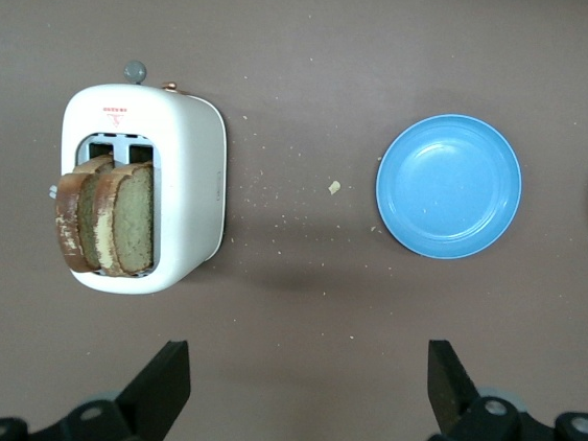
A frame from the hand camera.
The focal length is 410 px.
Input: Suppose the image were accidentally flipped top-to-bottom. On which side of centre would the toaster then be, left or right?
Output: Left.
Input: If this photo were mirrored side-to-side, on which side of centre would the toaster be: right or left?
Output: Right.
